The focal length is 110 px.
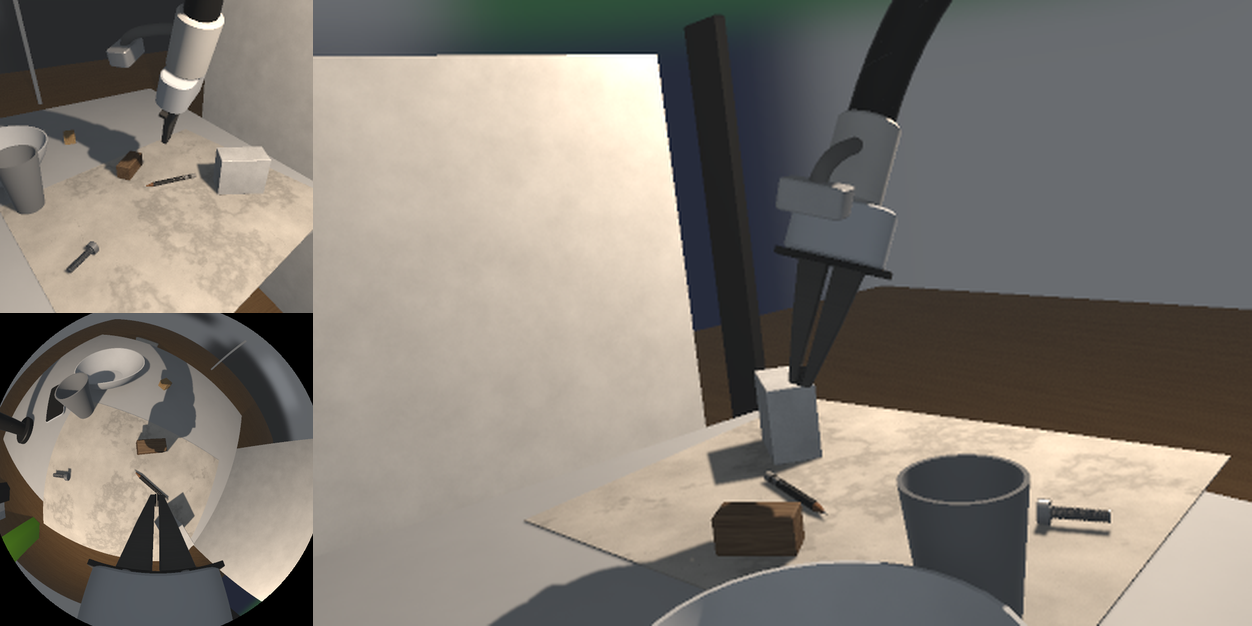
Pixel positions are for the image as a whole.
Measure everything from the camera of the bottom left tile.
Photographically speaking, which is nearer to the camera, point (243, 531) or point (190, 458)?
point (190, 458)

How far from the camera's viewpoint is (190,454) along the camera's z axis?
278mm

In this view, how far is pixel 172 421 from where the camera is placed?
10.38 inches

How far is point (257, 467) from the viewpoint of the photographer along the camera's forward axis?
1.369 ft

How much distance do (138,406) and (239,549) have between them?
69.6cm

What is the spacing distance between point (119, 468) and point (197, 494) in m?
0.224

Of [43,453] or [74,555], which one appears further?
[74,555]

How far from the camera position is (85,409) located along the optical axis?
166 millimetres

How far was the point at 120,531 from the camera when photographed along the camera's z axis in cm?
22.7

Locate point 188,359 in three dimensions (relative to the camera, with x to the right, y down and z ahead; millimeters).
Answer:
(669, -2340, 1266)

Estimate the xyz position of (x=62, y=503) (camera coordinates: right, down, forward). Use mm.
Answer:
(-241, 88, 184)

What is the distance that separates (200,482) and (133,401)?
11.71 inches

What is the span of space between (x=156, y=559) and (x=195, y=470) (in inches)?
12.26

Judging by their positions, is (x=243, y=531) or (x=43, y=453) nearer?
(x=43, y=453)

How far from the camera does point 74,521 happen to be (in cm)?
19.3

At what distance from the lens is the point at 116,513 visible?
225mm

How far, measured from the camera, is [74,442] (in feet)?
0.641
